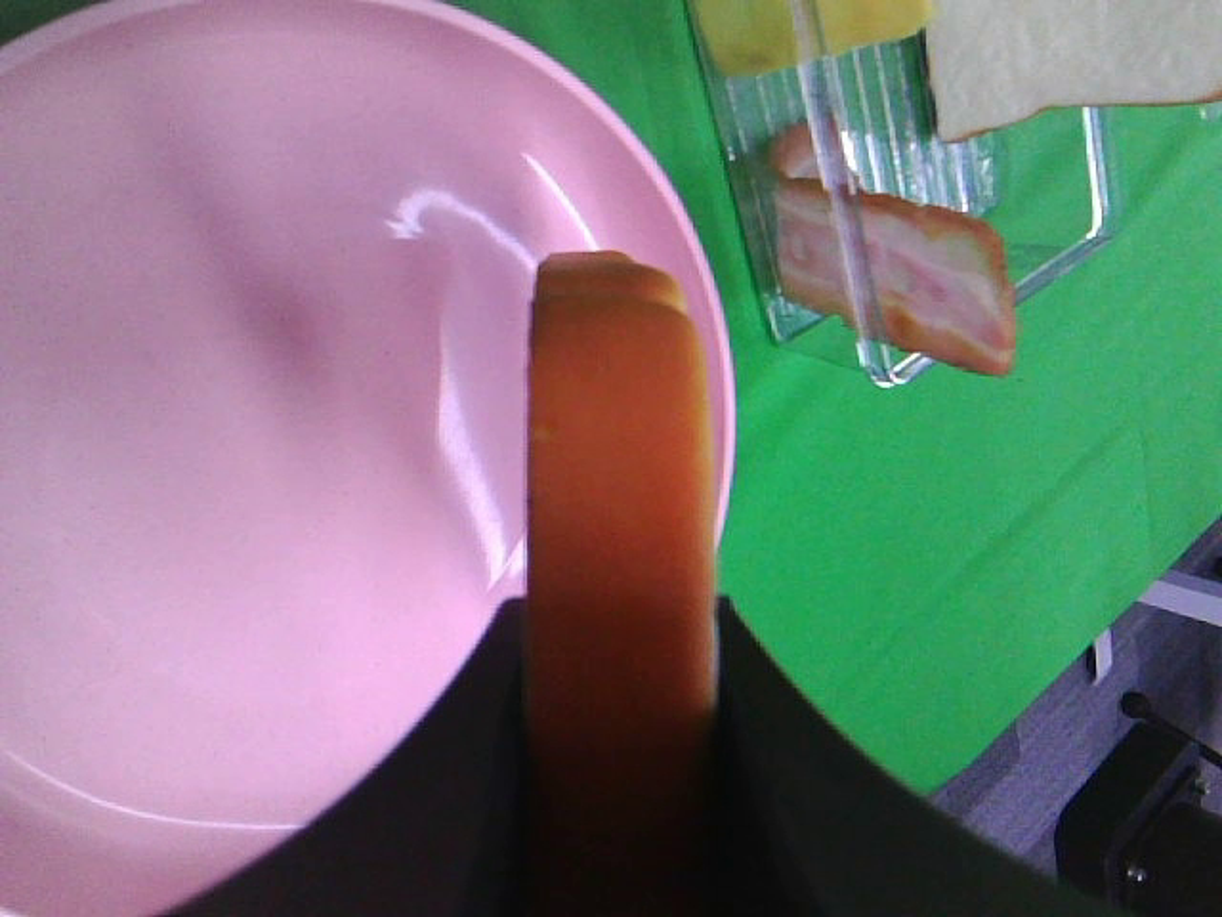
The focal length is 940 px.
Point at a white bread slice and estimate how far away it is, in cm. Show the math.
Location: (621, 640)
Opposite edges: (527, 582), (713, 582)
Span in pixels = 713 - 527 = 186 px
Real span ≈ 1.7 cm
Depth = focal length × real span / span in pixels = 940 × 1.7 / 186 = 8.6 cm
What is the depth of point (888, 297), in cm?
26.1
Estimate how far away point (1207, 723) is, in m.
2.224
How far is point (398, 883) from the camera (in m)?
0.062
